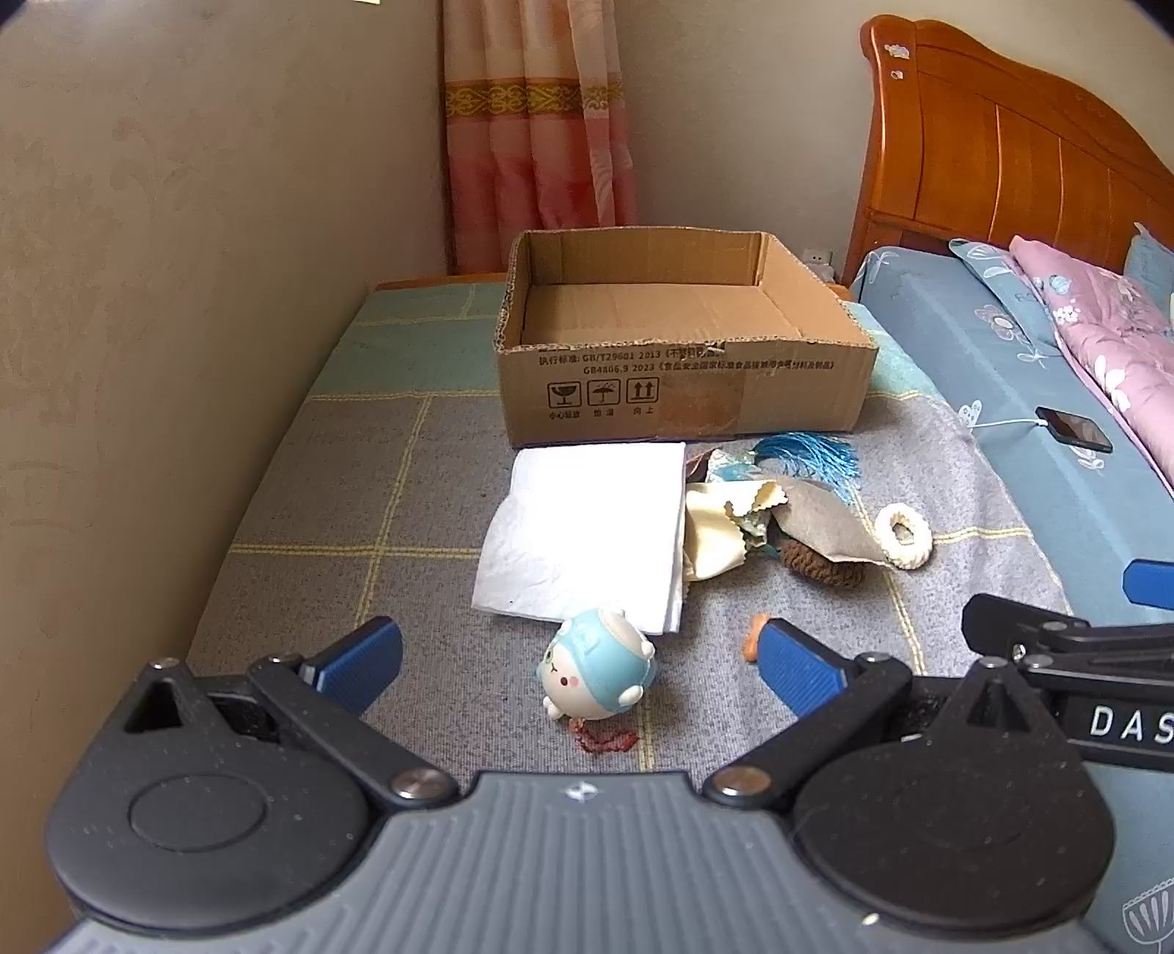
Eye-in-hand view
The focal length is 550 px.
**With only the camera's flash lighting them and equally reflective surfaces, which should I tell someone will look dimmer, the blue-and-white plush toy located at (596, 667) or the blue tassel located at (808, 455)?
1. the blue tassel
2. the blue-and-white plush toy**
1

**Moving sideways, through which edge could the blue tassel located at (808, 455) leave the frame after the shorter trip: right or left?
1. left
2. right**
2

**Which side should I shove the blue tassel located at (808, 455) from, left or right, so it slides out of the frame across the closer side edge?
1. left
2. right**
1

**Is the claim 'the blue-and-white plush toy located at (596, 667) is nearer the camera than the blue tassel located at (808, 455)' false?
1. yes
2. no**
2

